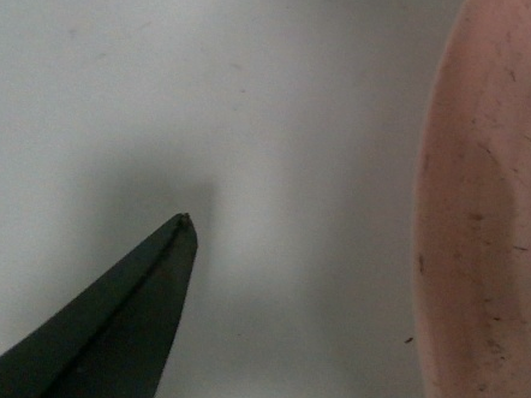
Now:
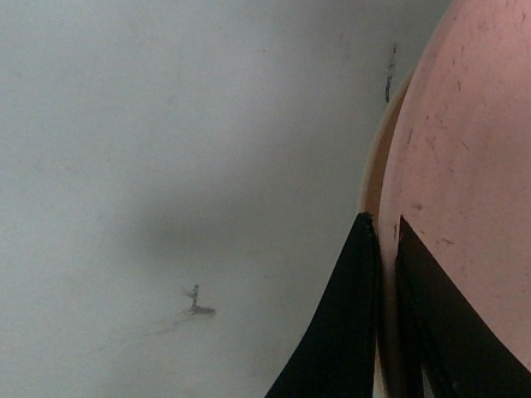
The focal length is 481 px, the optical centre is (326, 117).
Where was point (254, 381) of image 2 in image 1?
out of view
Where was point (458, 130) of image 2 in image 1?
moved
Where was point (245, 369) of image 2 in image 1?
out of view
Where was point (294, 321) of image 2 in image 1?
out of view
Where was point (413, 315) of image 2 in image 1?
on the gripper
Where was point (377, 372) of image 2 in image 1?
on the gripper
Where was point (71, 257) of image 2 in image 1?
out of view
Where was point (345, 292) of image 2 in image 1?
on the gripper
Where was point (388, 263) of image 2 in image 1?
on the gripper
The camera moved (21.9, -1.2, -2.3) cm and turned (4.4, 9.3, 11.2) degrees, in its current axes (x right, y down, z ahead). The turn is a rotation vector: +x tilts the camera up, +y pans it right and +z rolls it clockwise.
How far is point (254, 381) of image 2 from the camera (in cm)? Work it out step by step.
Same point in image 1: out of view, so can't triangulate
Depth: about 15.8 cm
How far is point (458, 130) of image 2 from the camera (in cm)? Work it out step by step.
Same point in image 1: it moved, so can't triangulate
Depth: about 13.3 cm
